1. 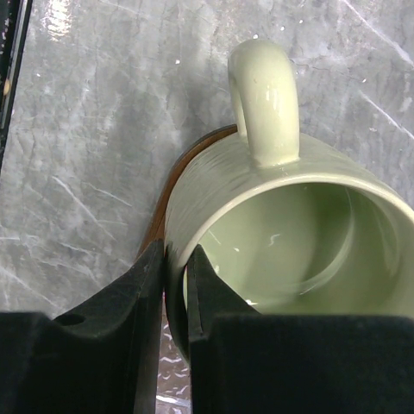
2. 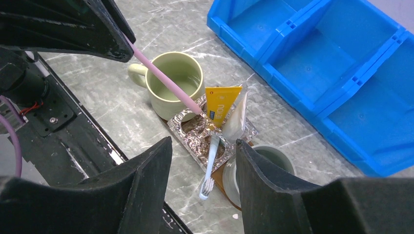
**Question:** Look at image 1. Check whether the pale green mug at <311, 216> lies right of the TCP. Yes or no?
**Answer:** yes

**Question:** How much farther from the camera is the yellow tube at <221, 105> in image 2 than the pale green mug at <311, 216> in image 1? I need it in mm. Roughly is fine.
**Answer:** 109

